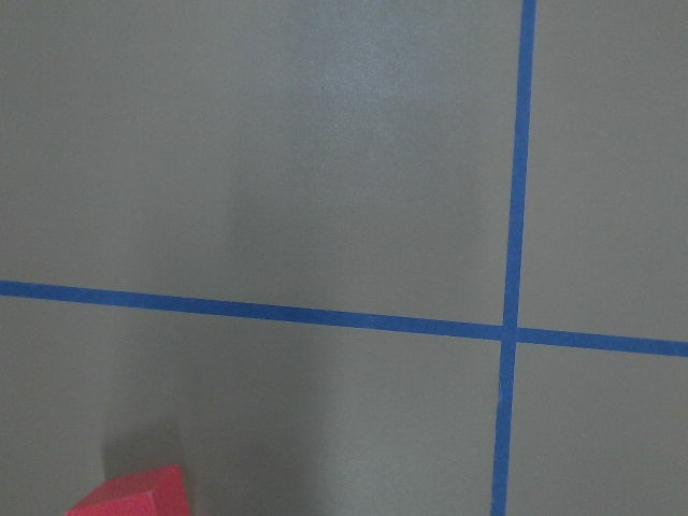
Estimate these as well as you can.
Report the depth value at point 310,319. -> 33.6 centimeters
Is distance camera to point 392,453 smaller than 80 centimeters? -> Yes
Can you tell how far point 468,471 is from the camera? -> 33.0 centimeters
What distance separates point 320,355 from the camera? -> 33.5 centimeters
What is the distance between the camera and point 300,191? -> 34.4 centimeters
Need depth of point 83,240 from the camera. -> 33.8 centimeters
